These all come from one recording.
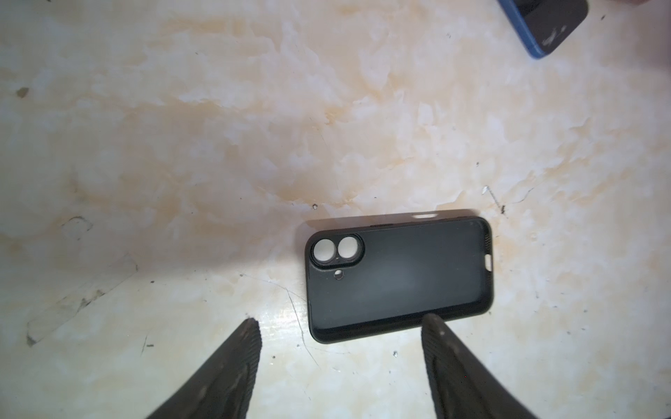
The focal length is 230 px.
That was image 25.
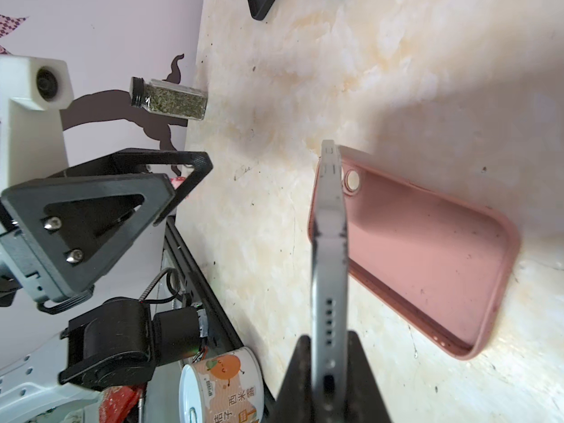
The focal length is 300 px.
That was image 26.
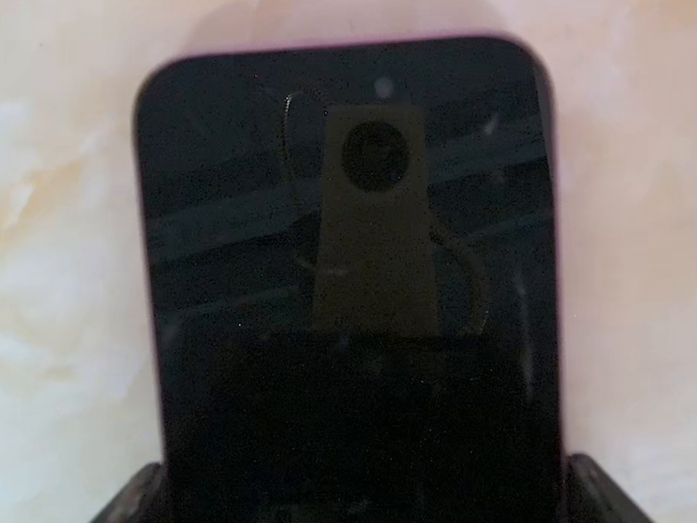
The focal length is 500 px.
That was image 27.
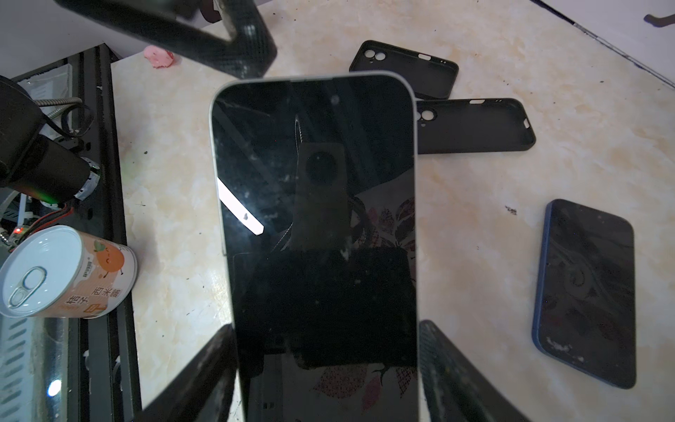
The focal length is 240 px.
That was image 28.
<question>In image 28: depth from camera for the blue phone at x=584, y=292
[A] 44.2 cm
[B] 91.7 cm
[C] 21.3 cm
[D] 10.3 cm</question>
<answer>C</answer>
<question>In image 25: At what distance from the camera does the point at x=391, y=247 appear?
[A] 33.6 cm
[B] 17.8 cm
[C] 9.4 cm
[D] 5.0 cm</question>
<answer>B</answer>
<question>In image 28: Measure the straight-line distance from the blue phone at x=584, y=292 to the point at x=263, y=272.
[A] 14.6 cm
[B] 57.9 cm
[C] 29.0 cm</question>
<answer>C</answer>
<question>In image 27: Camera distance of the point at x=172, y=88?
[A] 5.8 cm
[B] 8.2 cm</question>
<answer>B</answer>
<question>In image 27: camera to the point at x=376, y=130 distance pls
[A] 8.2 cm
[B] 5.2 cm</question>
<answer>A</answer>
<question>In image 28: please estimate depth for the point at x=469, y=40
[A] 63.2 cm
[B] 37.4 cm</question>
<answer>B</answer>
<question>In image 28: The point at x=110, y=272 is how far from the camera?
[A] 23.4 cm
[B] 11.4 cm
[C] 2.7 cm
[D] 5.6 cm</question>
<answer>A</answer>
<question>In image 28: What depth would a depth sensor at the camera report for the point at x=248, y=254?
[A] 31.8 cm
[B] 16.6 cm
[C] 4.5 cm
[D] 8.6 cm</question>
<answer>D</answer>
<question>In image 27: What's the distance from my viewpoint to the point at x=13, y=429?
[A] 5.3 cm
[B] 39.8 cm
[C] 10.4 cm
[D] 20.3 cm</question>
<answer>C</answer>
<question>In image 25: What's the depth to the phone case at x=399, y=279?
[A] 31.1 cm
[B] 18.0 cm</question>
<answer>B</answer>
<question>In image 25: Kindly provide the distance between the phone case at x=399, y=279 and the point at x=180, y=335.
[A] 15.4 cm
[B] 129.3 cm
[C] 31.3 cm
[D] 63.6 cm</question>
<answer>A</answer>
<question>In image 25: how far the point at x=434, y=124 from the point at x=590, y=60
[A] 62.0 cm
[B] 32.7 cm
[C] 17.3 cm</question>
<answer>C</answer>
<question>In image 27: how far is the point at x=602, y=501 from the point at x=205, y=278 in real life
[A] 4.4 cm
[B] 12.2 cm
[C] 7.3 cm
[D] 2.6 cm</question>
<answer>C</answer>
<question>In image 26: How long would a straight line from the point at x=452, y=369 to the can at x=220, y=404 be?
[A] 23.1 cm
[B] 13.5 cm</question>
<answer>A</answer>
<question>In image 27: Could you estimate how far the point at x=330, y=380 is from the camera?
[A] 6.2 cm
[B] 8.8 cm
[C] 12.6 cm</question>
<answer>B</answer>
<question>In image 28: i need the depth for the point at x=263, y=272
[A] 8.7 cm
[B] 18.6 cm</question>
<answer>A</answer>
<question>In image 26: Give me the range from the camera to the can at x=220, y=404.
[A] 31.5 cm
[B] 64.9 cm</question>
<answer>A</answer>
